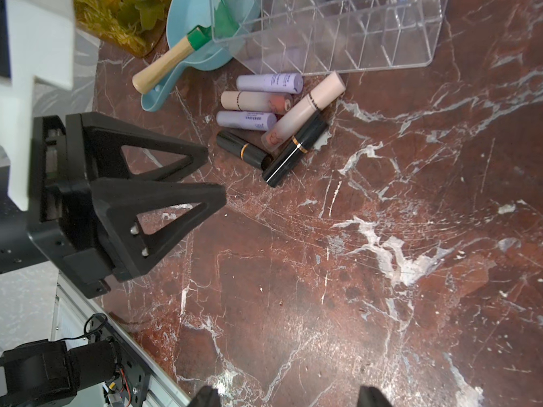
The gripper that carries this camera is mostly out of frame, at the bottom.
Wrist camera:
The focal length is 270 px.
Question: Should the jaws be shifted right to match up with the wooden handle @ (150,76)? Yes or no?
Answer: No

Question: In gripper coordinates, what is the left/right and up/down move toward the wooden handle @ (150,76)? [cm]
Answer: 17.4 centimetres left and 11.0 centimetres up

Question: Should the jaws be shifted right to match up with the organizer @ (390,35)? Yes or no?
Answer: Yes

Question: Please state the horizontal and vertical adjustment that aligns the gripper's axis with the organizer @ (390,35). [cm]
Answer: 8.5 centimetres right and 13.1 centimetres up

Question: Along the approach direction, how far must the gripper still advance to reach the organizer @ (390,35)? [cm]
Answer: About 21.1 centimetres

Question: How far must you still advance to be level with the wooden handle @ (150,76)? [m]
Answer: About 0.325 metres

